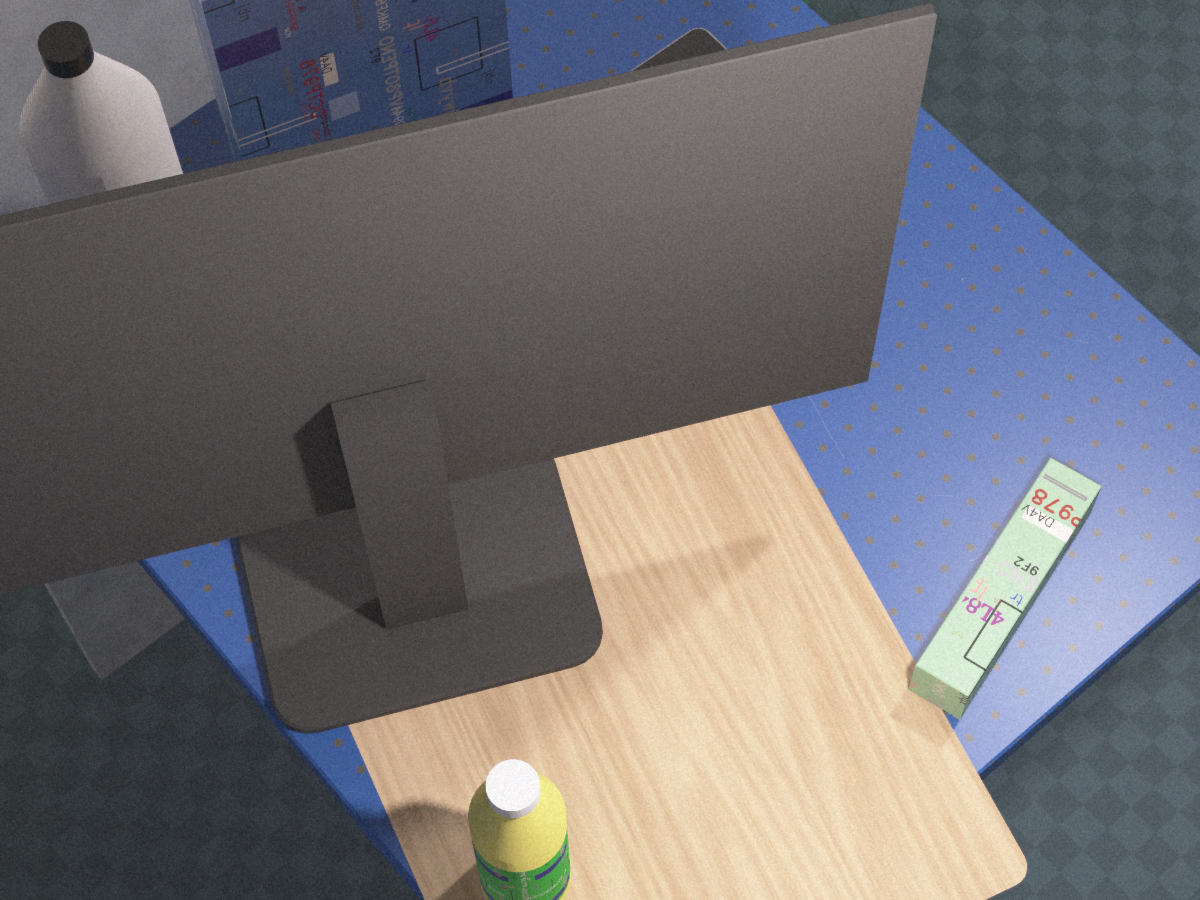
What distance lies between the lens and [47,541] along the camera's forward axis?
1344 mm

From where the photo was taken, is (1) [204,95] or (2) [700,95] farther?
(1) [204,95]

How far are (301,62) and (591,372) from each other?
342 millimetres

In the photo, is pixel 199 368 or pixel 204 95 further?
pixel 204 95

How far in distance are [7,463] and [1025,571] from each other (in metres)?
0.644

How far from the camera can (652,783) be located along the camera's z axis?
1479mm

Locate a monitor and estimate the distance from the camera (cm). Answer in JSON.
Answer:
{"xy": [444, 348], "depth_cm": 127.1}

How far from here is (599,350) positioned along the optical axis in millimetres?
1319

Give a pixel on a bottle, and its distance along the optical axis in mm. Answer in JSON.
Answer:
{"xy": [520, 835], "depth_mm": 1314}

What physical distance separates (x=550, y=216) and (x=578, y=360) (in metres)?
0.157

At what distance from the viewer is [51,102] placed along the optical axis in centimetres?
138.9

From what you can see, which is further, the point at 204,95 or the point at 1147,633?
the point at 204,95

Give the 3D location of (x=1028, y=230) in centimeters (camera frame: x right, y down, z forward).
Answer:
(30.6, -15.7, 166.2)

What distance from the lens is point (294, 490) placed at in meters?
1.370

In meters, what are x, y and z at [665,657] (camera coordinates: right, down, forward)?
(0.043, 0.135, 1.517)

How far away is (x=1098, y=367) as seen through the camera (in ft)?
5.285

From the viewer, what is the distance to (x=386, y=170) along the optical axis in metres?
1.109

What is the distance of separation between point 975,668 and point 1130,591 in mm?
141

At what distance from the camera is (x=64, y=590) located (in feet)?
7.411
